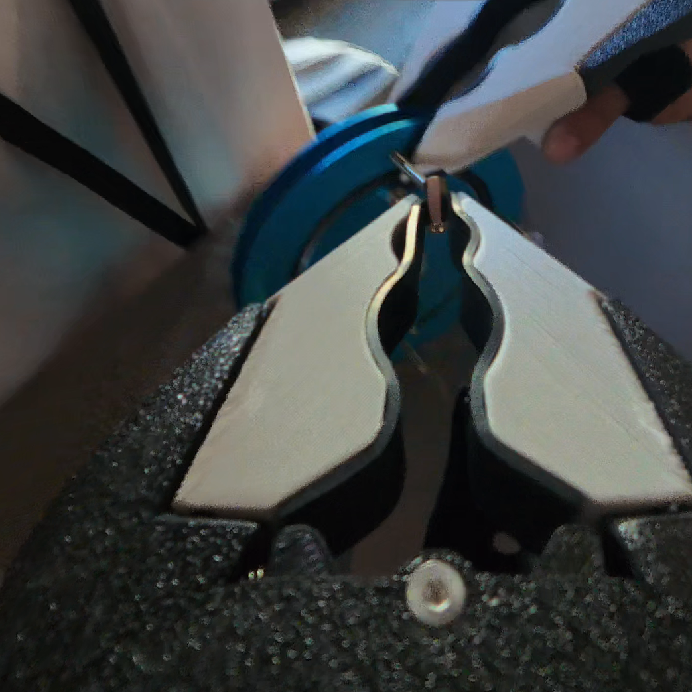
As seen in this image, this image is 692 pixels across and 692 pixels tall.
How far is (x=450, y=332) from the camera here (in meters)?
0.254

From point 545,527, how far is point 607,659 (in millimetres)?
22

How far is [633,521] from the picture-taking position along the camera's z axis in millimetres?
61

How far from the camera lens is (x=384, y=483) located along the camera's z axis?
7.7 centimetres

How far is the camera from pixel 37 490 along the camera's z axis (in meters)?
0.265

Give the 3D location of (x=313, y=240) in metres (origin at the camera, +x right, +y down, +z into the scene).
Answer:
(-0.009, -0.037, 0.181)

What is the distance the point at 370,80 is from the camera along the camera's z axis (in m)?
0.522

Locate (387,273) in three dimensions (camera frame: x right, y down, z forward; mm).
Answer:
(9, -15, 101)

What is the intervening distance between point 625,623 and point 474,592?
0.014 meters

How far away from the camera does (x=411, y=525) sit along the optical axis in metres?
0.224

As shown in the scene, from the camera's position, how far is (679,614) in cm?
5.0

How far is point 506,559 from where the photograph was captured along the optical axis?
0.211 meters

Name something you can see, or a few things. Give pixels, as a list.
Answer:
- small brass standoff (434, 202)
